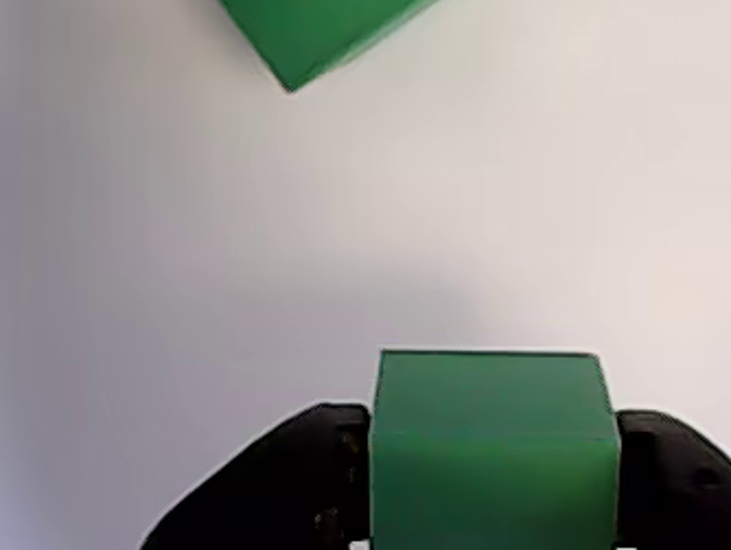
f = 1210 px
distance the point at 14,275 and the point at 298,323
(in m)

approx. 0.043 m

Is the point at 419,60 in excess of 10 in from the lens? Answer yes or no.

no

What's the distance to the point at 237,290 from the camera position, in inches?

approx. 6.6 in

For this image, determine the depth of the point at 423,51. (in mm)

approx. 153 mm

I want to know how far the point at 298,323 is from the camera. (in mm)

approx. 167 mm

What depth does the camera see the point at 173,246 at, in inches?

approx. 6.6 in

